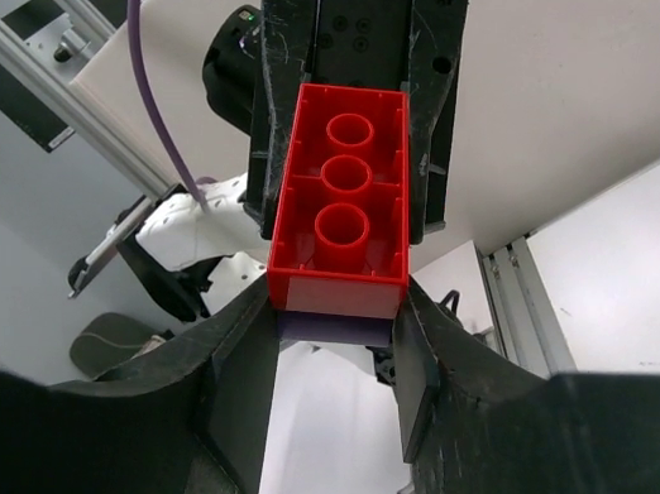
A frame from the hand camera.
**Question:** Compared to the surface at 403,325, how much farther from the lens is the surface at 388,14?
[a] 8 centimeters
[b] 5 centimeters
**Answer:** a

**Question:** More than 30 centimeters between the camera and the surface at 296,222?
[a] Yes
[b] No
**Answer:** b

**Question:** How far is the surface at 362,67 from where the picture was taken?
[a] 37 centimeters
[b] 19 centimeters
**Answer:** b

